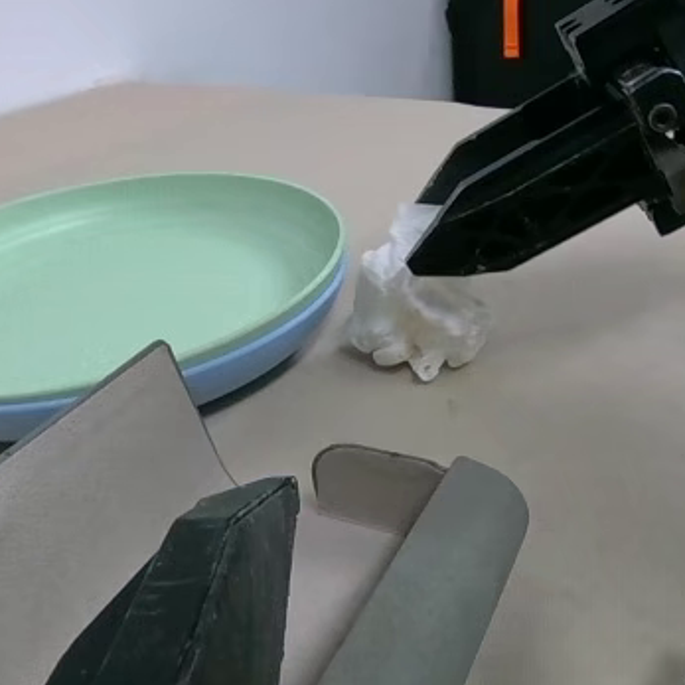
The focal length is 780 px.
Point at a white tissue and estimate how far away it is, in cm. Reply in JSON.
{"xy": [421, 322], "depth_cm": 26.8}
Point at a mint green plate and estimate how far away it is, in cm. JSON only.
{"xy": [18, 303], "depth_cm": 32.3}
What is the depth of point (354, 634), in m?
0.146
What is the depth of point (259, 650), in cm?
8.3
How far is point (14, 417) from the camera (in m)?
0.227
